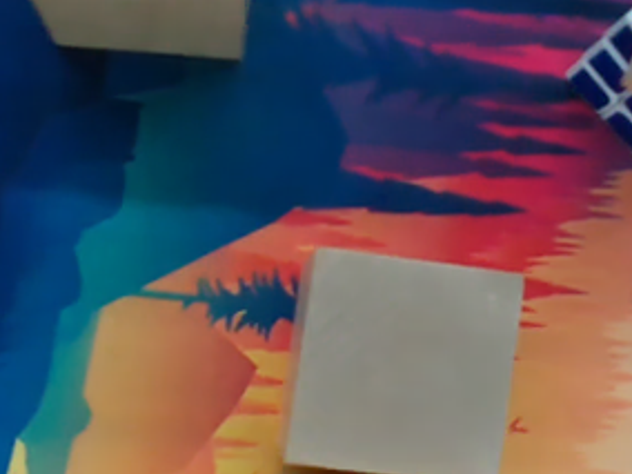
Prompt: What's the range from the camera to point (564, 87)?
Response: roughly 0.345 m

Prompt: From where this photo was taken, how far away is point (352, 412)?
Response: roughly 0.267 m

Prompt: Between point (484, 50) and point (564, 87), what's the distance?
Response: roughly 0.031 m

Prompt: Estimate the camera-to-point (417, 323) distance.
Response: roughly 0.272 m

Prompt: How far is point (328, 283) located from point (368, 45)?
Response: roughly 0.105 m

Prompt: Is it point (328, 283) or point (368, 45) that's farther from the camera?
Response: point (368, 45)

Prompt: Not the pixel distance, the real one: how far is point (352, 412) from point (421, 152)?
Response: roughly 0.107 m

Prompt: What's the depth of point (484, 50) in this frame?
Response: roughly 0.344 m

